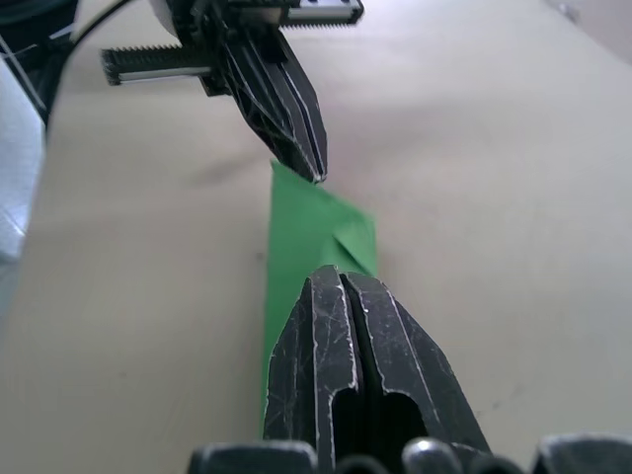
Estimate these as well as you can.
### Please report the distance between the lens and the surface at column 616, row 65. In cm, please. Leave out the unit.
29.1

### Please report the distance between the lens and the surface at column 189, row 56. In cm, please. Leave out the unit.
16.9

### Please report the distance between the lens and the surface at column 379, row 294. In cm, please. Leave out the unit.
7.7

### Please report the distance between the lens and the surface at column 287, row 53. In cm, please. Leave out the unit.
16.9

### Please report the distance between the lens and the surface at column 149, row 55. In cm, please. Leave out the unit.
16.4

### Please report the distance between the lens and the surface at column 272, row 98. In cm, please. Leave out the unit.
15.9

